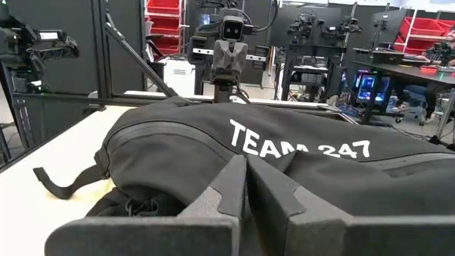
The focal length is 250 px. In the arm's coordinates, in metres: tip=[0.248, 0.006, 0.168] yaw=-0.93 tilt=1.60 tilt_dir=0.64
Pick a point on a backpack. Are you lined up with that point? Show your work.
Backpack: pixel (295, 172)
Spot straight below the gripper: below the picture
Error right in the picture ≈ 0.079 m
Error up in the picture ≈ 0.139 m
Picture right, in the arm's axes = (cos(yaw), sin(yaw)) = (cos(-0.93), sin(-0.93)) = (0.598, -0.802)
Picture up, in the arm's axes = (-sin(yaw), cos(yaw)) = (0.802, 0.598)
Move = error right × picture right + error up × picture up = 0.079 × (0.598, -0.802) + 0.139 × (0.802, 0.598) = (0.159, 0.020) m
Target = tip + move = (0.248, 0.006) + (0.159, 0.020) = (0.407, 0.026) m
Length of the move = √(0.159² + 0.020²) = 0.160 m
Lined up (within 0.02 m)? 0.160 ≥ 0.02, so no
